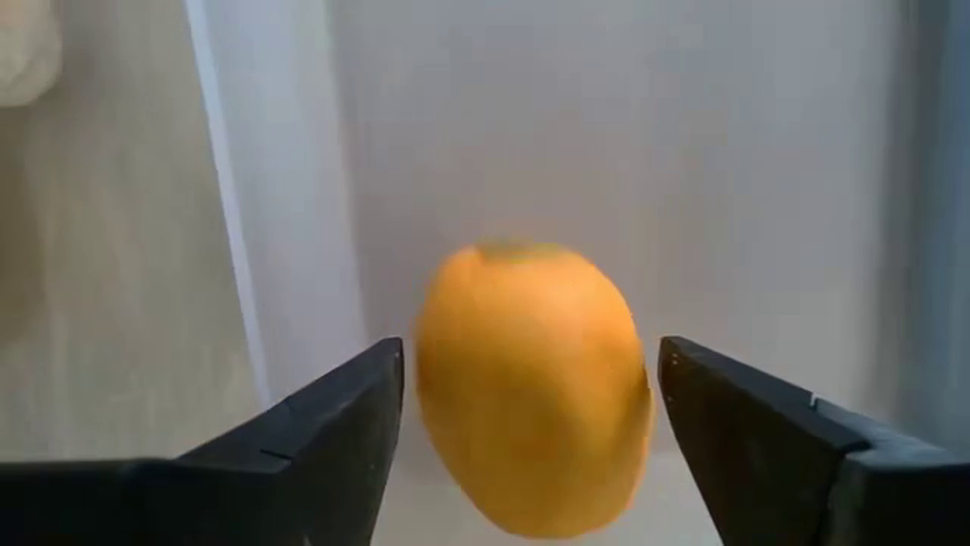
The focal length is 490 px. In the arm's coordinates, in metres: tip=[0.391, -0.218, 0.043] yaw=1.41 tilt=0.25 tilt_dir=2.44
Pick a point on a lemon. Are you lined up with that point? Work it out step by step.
Lemon: at (529, 385)
Where the gripper would land: (541, 357)
Gap right in the image ~ -0.004 m
Gap up in the image ~ -0.004 m
Image right, in the arm's axes = (cos(yaw), sin(yaw)) = (cos(1.41), sin(1.41)) = (0.160, 0.987)
Image up, in the arm's axes = (-sin(yaw), cos(yaw)) = (-0.987, 0.160)
Move = gap right * image right + gap up * image up = -0.004 * (0.160, 0.987) + (-0.004) * (-0.987, 0.160) = (0.003, -0.005) m
Target = tip + move = (0.391, -0.218) + (0.003, -0.005) = (0.394, -0.223) m
Distance to move = sqrt(0.003**2 + (-0.005)**2) = 0.006 m
Lined up (within 0.02 m)? 0.006 < 0.02, so yes
